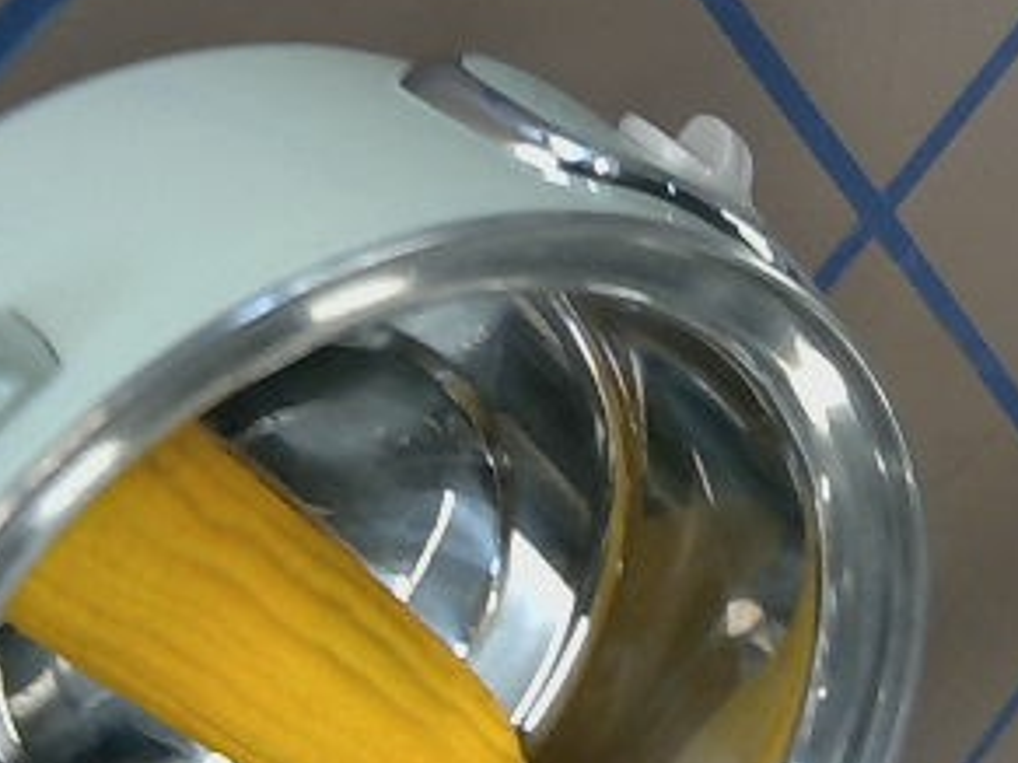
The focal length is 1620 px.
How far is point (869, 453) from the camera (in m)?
0.341
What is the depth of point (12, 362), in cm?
23.4
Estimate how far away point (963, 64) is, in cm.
51.0
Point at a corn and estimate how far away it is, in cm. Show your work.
Location: (197, 596)
Endpoints: (239, 760), (379, 585)
Apparent size = sqrt((379 - 239)^2 + (760 - 585)^2) = 224 px
True size: about 4.5 cm
Distance from the camera = focal length * true size / apparent size = 1620 * 4.5 / 224 = 32.5 cm
